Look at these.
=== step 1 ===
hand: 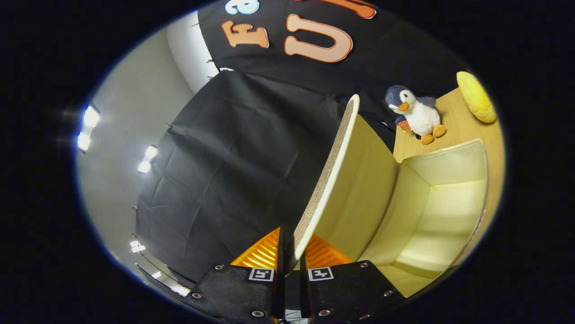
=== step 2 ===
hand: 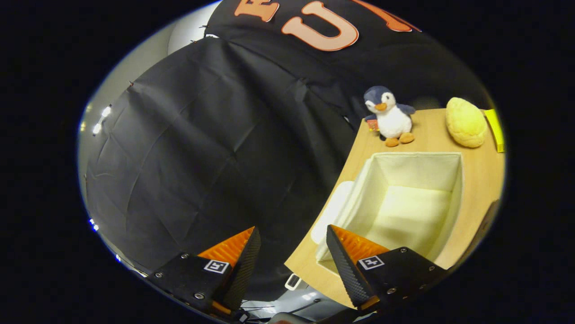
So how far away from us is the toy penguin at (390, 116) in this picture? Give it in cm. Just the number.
35.7

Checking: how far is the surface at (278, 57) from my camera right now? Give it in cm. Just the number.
65.9

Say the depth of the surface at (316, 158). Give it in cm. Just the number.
90.8

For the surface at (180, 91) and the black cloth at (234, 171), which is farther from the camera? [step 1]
surface at (180, 91)

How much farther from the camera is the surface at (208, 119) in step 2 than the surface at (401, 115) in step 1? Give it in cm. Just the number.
27.6

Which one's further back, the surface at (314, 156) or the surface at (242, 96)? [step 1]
surface at (242, 96)

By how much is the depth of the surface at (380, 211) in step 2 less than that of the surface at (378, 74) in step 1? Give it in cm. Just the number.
13.0

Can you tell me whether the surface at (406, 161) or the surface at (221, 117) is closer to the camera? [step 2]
surface at (406, 161)

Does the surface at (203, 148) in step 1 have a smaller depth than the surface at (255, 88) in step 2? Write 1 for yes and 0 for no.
0

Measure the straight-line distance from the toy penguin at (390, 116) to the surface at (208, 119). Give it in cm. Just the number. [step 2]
79.3

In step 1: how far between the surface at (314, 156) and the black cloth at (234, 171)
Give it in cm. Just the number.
46.6

